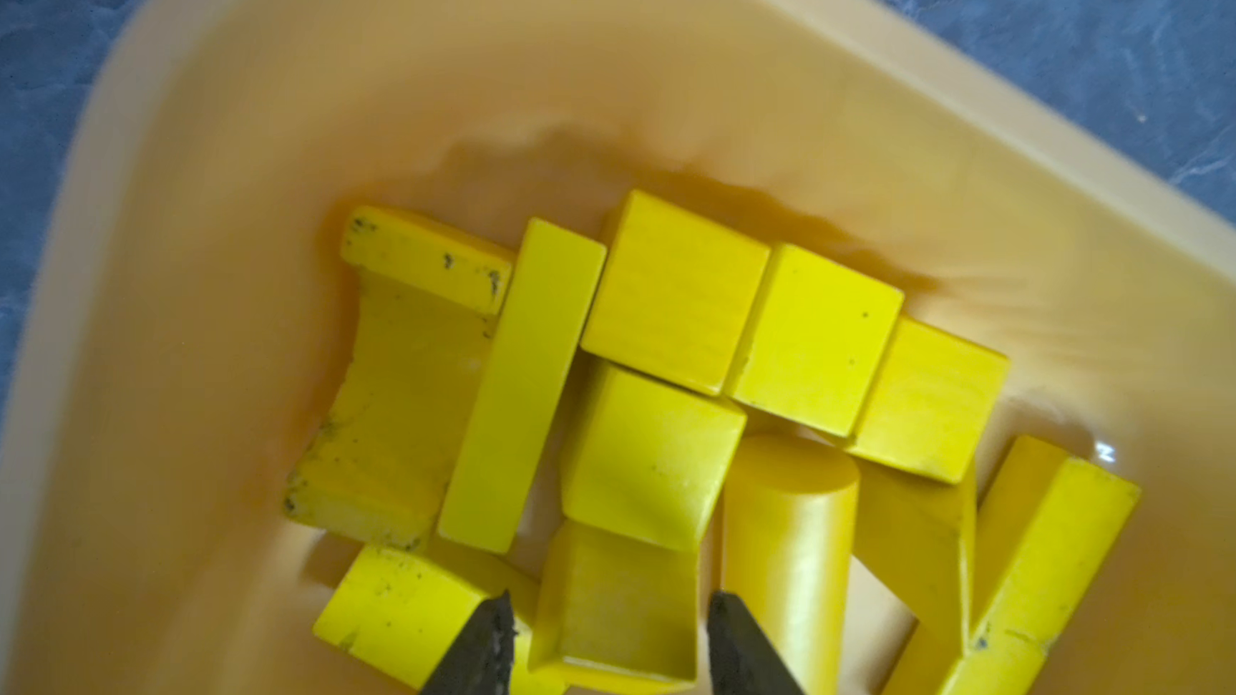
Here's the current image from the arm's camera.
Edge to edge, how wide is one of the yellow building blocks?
2.9 centimeters
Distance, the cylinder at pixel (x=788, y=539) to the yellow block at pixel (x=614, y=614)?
4.0 centimeters
